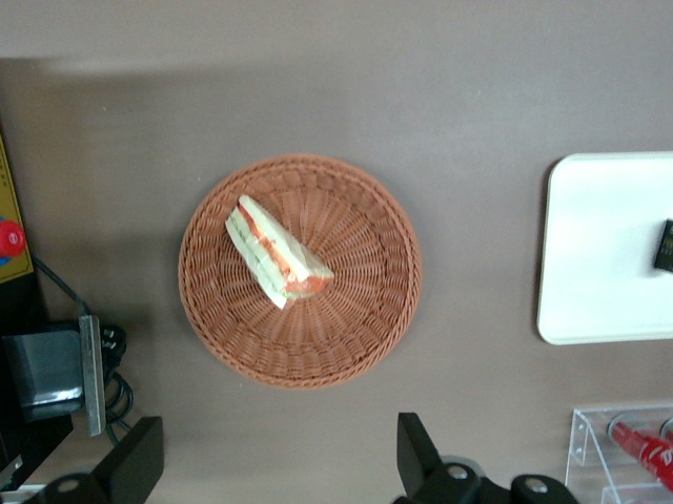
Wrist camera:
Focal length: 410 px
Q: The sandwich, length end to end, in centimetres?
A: 13.8cm
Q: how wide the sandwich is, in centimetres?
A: 6.4cm
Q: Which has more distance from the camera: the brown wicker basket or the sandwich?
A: the brown wicker basket
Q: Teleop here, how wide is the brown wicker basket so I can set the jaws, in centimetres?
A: 29.2cm
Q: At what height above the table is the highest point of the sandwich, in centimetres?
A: 10.2cm
